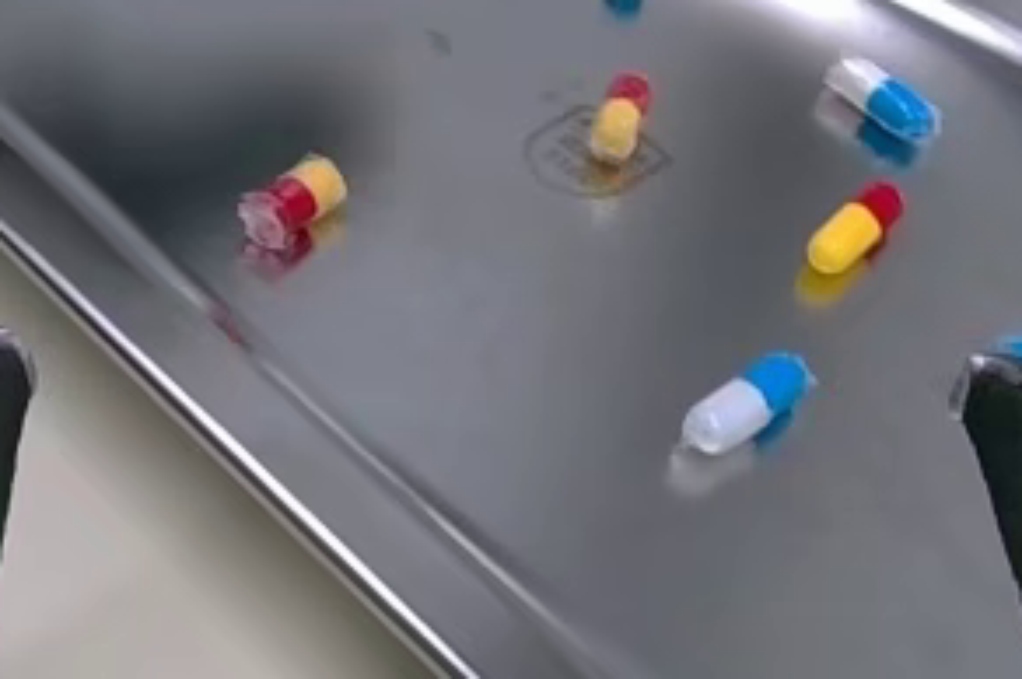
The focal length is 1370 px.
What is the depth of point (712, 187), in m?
0.228
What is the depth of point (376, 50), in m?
0.247
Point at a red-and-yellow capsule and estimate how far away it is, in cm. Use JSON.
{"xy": [617, 127], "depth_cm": 22.7}
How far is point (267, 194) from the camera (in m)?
0.208
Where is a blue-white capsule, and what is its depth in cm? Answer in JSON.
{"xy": [880, 96], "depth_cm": 24.0}
